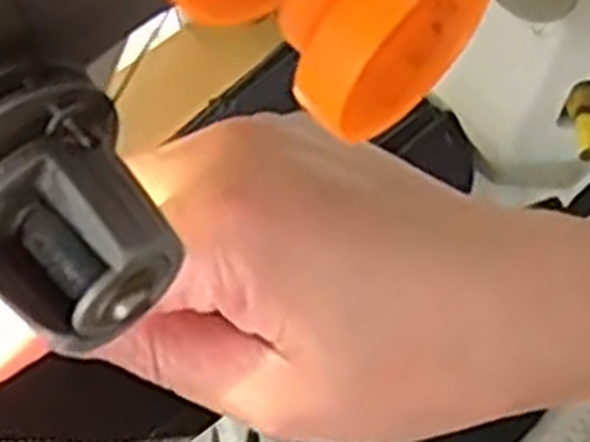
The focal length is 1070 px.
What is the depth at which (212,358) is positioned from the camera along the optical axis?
0.756ft

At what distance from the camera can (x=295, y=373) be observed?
8.66 inches

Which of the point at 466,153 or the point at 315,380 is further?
the point at 466,153

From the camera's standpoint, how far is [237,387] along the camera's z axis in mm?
229

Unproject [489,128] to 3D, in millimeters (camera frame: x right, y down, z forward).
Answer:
(84, -40, 455)

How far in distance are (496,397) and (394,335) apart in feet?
0.09

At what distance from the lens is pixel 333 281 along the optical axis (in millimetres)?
214

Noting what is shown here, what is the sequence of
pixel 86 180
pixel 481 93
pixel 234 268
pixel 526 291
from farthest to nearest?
pixel 481 93 → pixel 526 291 → pixel 234 268 → pixel 86 180

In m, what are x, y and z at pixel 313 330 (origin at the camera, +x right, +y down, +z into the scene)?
(0.004, 0.022, 0.214)

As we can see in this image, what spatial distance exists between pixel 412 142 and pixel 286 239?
264mm

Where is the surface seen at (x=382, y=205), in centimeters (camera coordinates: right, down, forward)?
(1.9, -0.3, 22.7)

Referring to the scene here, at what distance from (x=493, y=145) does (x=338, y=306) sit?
263 mm

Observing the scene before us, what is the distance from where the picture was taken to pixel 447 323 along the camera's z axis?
0.22 metres

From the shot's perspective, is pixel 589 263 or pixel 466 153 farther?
pixel 466 153

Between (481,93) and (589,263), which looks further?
(481,93)

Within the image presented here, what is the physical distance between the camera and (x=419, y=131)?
0.47m

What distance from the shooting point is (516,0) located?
0.38m

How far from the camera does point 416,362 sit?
219 millimetres

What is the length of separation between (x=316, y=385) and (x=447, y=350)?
0.092 ft

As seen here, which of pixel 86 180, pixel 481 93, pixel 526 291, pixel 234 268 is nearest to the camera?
pixel 86 180

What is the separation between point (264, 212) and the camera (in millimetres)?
214

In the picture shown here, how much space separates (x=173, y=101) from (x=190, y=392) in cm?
27.5

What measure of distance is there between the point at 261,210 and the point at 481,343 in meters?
0.05
